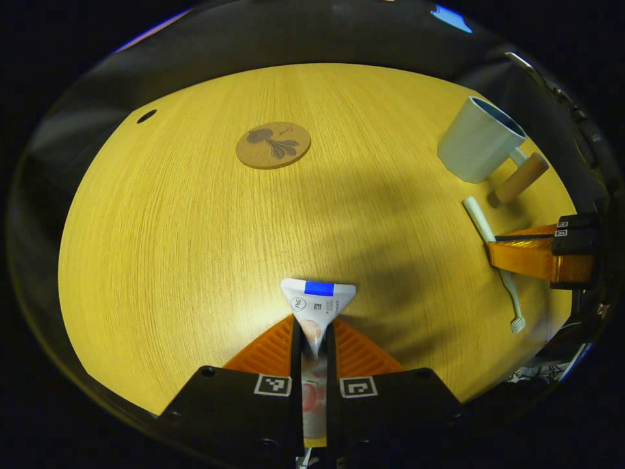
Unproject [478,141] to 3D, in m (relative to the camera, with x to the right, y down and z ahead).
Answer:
(0.161, -0.105, 0.135)

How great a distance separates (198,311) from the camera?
0.142 meters

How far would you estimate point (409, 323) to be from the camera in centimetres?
13.6

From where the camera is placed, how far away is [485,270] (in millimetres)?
149

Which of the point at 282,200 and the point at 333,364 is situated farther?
the point at 282,200

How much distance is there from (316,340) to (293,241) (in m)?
0.086

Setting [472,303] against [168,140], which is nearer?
[472,303]

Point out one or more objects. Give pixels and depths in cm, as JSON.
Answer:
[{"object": "toothpaste", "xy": [317, 303], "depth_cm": 13.1}]

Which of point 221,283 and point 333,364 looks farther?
point 221,283

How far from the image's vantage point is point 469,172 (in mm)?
176

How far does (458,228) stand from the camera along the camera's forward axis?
0.163 metres

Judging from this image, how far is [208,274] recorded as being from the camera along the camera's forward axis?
154 mm

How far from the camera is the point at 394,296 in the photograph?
0.477 ft

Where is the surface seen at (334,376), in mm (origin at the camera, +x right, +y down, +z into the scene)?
(9, 73, 74)

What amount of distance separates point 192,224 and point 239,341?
0.124 m

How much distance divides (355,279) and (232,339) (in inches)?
4.37

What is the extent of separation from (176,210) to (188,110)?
0.260 m

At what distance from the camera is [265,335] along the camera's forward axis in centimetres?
11.3
